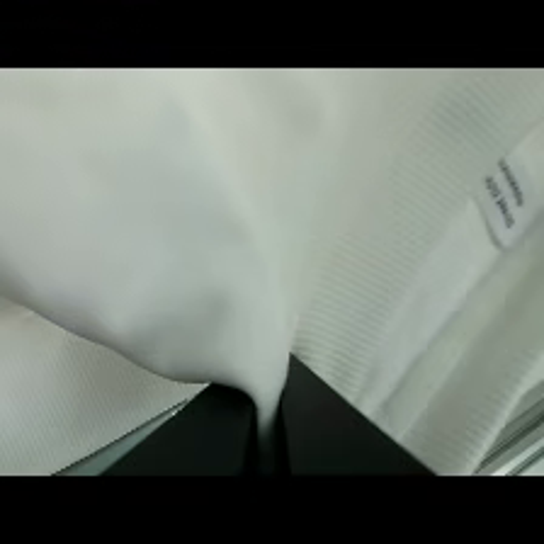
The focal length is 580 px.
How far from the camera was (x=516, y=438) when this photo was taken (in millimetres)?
325

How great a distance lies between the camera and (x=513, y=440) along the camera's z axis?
32.5 centimetres

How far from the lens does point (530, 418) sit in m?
0.326

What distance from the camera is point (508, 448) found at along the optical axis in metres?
0.325

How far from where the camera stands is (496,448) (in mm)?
322
